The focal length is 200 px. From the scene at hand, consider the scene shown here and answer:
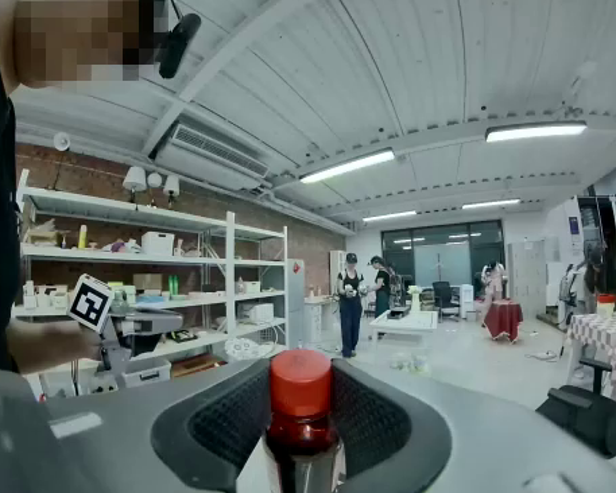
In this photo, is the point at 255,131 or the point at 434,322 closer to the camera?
the point at 434,322

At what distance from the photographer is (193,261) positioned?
1.81m

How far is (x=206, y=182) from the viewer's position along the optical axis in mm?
2550

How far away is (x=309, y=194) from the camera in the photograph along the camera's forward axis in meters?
4.05

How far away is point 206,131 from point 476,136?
9.627 feet

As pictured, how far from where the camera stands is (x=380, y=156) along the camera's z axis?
2.05 meters

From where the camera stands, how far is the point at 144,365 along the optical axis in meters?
1.28

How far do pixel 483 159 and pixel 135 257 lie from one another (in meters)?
4.44

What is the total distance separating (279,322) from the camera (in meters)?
2.71

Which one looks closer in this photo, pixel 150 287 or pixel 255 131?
pixel 150 287

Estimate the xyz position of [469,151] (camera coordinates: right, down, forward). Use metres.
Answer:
(2.252, -1.343, 2.290)

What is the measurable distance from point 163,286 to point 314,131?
8.203ft

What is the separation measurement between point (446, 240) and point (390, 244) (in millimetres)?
1439

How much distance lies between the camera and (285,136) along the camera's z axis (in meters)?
2.24

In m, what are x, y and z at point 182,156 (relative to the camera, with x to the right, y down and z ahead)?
(-1.356, -0.989, 1.918)

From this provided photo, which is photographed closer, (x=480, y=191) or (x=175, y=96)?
(x=175, y=96)

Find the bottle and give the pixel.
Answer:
(301, 429)

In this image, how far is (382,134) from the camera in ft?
7.24
